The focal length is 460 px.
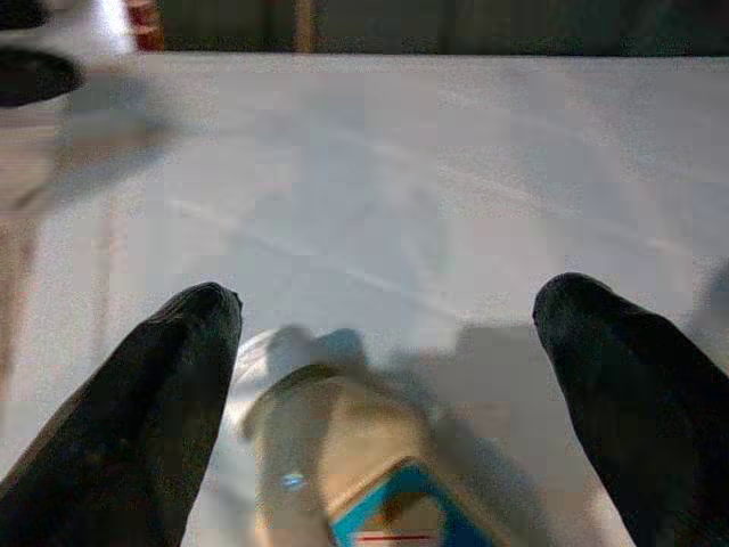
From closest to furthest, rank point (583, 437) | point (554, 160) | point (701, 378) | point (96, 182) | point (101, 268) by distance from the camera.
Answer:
point (701, 378) < point (583, 437) < point (101, 268) < point (96, 182) < point (554, 160)

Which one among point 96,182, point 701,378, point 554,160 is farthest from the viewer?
point 554,160

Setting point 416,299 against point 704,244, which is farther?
point 704,244

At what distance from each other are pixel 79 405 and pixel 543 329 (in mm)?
88

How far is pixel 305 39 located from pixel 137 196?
0.828 ft

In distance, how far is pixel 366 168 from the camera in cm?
29.1

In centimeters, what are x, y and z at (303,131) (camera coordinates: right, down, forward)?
(-3.9, -9.0, 30.8)

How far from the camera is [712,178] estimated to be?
344 mm

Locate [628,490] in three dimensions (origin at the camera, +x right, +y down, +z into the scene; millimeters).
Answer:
(42, 36, 73)

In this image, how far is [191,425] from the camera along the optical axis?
7.4 cm

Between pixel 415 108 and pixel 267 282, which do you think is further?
pixel 415 108

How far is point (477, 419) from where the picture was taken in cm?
18.9

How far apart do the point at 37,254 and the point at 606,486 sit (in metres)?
0.241

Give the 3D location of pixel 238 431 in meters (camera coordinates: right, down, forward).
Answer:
(-0.046, 0.061, 0.170)

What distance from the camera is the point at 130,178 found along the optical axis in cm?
25.7

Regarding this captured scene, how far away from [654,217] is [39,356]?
0.347 metres

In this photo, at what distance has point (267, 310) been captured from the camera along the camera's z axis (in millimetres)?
209

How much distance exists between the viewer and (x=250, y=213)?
249 millimetres

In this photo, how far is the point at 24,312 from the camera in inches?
7.61

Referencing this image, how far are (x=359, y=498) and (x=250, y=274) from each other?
124 mm

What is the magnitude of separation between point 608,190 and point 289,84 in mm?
241

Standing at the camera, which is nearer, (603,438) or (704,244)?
(603,438)

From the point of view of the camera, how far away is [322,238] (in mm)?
244
